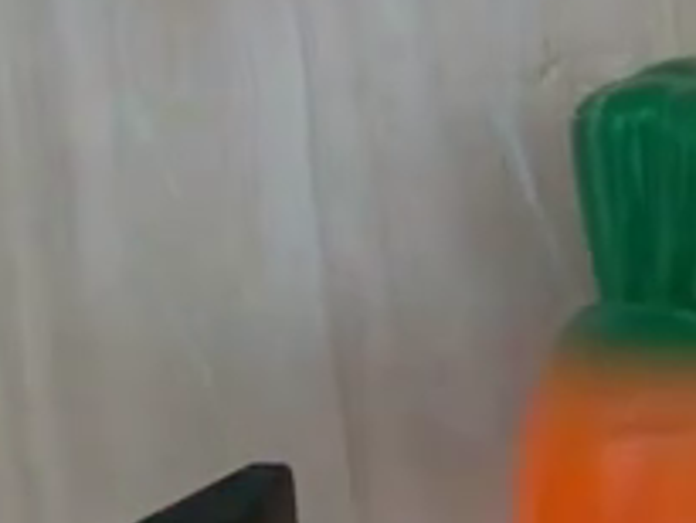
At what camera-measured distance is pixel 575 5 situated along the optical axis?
0.114 meters

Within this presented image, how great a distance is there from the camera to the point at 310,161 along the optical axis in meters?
0.120

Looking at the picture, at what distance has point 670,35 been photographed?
0.112 metres

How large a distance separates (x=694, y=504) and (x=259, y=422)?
0.056 meters

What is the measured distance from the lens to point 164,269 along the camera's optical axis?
0.124 metres

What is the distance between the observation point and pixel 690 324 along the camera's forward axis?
8.4 centimetres

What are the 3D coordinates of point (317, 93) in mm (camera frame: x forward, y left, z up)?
(120, 3, 18)

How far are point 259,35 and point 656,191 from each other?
5.2 cm

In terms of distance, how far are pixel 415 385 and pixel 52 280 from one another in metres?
0.041

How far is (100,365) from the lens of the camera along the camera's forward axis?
0.414 ft

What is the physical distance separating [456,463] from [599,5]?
51 mm

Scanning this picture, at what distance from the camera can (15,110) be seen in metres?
0.127

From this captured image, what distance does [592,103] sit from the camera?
9.1 centimetres

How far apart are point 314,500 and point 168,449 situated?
1.7cm

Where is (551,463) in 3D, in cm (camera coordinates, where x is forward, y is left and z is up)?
(8.7, -1.7, -1.6)

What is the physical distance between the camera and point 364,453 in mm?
121

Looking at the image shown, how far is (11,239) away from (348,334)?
0.124 ft

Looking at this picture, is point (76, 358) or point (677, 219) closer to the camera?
point (677, 219)

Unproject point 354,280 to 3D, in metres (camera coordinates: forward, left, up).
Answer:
(0.120, -0.001, -0.002)

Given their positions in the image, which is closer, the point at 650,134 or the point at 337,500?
the point at 650,134
